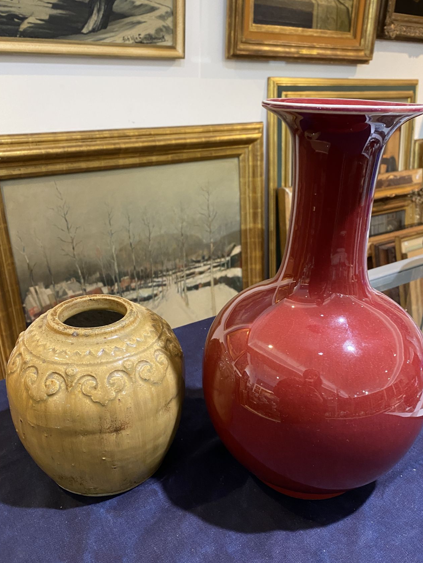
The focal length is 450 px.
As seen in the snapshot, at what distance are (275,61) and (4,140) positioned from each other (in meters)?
0.67

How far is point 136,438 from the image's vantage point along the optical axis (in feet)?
1.53

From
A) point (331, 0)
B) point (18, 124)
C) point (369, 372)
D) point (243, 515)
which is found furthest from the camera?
point (331, 0)

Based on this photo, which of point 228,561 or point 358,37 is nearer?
point 228,561

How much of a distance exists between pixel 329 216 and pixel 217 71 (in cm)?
75

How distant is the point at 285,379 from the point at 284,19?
3.19 feet

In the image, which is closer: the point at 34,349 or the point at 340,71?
the point at 34,349

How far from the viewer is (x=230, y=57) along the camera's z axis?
1.04 metres

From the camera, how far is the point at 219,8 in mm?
998

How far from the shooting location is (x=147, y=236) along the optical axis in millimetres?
1031

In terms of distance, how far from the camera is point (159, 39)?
3.07ft

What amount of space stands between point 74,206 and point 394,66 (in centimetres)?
107

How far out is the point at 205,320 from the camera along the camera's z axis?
3.00 feet

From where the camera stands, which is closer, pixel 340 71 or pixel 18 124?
pixel 18 124

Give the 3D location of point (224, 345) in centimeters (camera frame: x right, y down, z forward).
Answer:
(1, 7, 48)

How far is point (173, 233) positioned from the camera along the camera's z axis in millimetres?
1061

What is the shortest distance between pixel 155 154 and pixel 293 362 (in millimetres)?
713

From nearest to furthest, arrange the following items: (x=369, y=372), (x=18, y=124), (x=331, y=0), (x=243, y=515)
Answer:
(x=369, y=372) → (x=243, y=515) → (x=18, y=124) → (x=331, y=0)

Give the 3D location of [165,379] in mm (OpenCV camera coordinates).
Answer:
(-49, 106, 485)

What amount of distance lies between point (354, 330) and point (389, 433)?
11 centimetres

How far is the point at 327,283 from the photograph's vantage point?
1.49ft

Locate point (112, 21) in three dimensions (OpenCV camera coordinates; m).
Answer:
(-0.19, -0.50, 0.88)

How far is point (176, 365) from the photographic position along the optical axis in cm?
51
